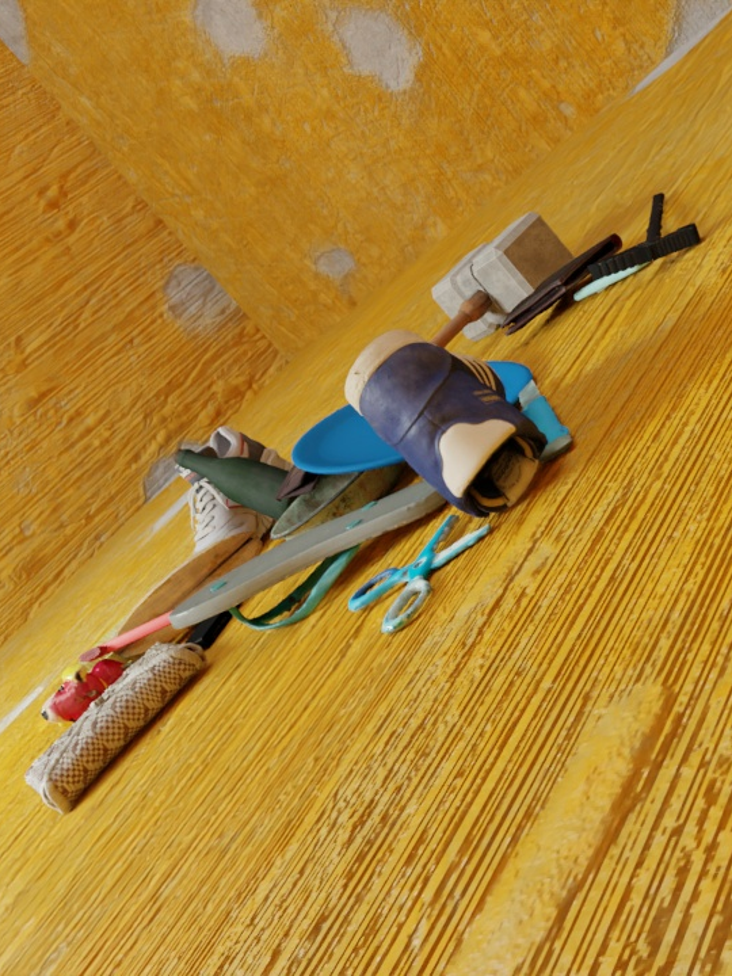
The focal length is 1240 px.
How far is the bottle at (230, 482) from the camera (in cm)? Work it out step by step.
Opposite edges: (173, 455), (290, 504)
Real span parallel to the image plane ≈ 14.2 cm
Apparent span = √((290 - 173)² + (504 - 455)²) = 127 px
Depth = focal length · real span / apparent span = 1240 · 14.2 / 127 = 138.6 cm
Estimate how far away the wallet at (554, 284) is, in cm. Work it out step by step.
Opposite edges: (503, 330), (619, 236)
Real span parallel to the image plane ≈ 15.1 cm
Apparent span = √((619 - 503)² + (330 - 236)²) = 149 px
Depth = focal length · real span / apparent span = 1240 · 15.1 / 149 = 125.7 cm
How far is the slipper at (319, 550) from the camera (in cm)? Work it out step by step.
Opposite edges: (169, 616), (435, 490)
Real span parallel to the image plane ≈ 24.1 cm
Apparent span = √((435 - 169)² + (616 - 490)²) = 294 px
Depth = focal length · real span / apparent span = 1240 · 24.1 / 294 = 101.6 cm
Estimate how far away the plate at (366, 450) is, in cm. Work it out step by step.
Opposite edges: (291, 459), (535, 385)
Real span parallel to the image plane ≈ 22.7 cm
Apparent span = √((535 - 291)² + (459 - 385)²) = 255 px
Depth = focal length · real span / apparent span = 1240 · 22.7 / 255 = 110.4 cm
